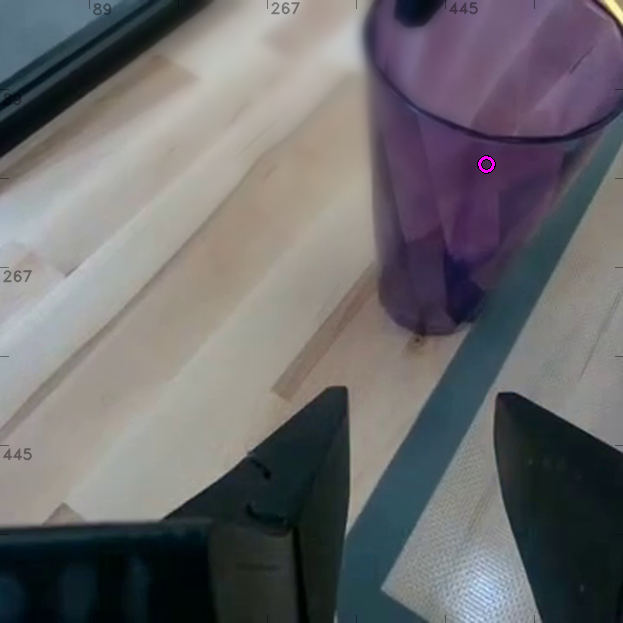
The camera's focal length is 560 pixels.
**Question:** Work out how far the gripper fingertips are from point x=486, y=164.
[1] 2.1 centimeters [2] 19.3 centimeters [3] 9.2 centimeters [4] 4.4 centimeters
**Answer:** [3] 9.2 centimeters

